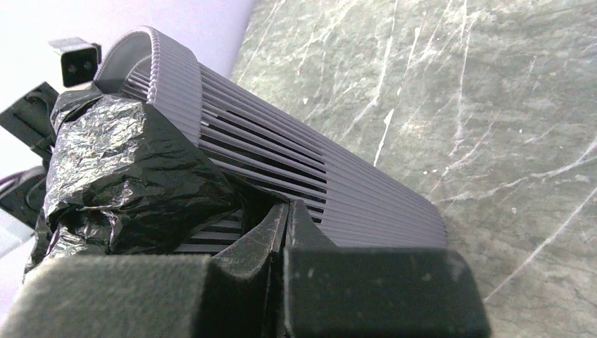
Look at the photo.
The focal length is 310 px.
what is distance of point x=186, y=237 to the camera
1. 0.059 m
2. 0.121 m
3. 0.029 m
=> 2
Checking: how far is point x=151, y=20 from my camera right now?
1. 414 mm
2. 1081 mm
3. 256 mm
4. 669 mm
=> 4
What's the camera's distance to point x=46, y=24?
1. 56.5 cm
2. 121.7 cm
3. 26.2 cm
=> 1
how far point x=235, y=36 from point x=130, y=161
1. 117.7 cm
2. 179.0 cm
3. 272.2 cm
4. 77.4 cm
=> 4
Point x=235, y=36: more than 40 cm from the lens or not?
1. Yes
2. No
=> 1
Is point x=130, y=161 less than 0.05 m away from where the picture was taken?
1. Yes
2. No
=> 2
